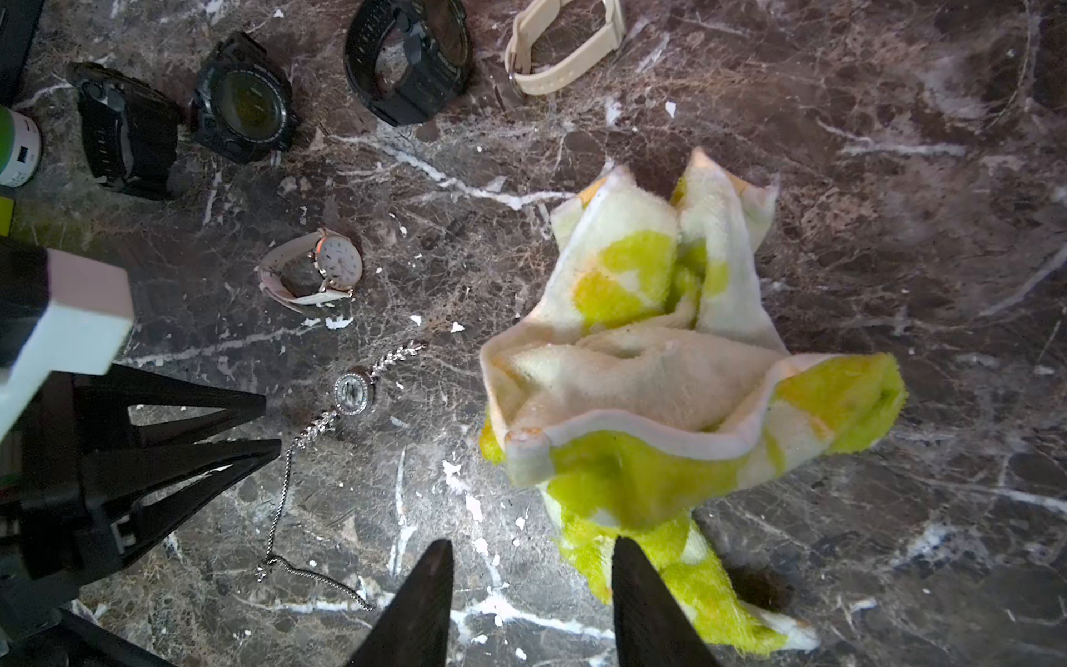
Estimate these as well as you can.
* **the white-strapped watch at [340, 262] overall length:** 7 centimetres
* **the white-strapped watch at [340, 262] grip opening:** 5 centimetres
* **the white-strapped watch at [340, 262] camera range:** 23 centimetres
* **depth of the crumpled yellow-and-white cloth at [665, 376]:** 13 centimetres
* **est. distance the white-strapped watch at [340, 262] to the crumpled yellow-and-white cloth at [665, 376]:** 20 centimetres
